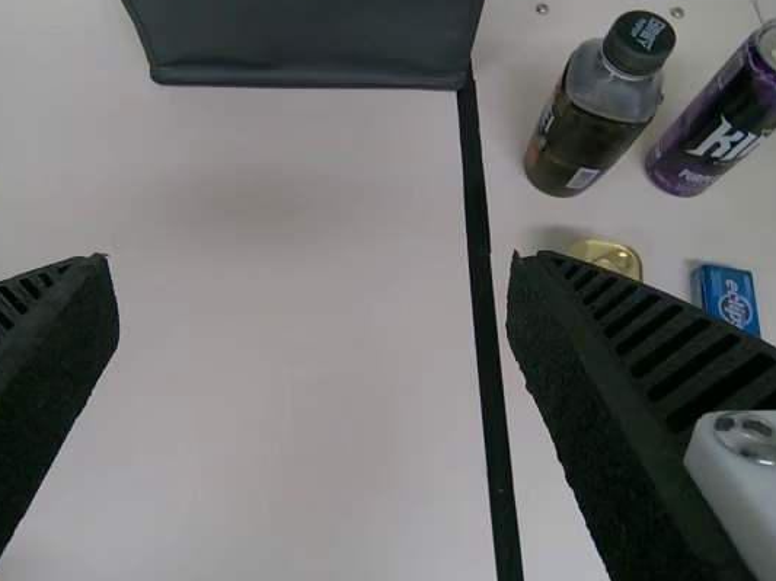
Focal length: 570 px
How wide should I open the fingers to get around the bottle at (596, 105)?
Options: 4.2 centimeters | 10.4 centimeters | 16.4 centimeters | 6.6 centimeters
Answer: 6.6 centimeters
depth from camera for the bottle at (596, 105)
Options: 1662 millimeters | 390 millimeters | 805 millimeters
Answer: 390 millimeters
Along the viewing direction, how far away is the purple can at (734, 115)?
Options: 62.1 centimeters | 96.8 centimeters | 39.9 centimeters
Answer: 39.9 centimeters
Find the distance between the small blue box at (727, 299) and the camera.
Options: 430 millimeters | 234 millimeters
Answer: 430 millimeters
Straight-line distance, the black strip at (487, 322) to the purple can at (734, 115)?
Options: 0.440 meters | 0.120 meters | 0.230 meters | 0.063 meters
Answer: 0.230 meters
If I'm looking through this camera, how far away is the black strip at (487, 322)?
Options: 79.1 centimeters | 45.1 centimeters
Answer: 45.1 centimeters
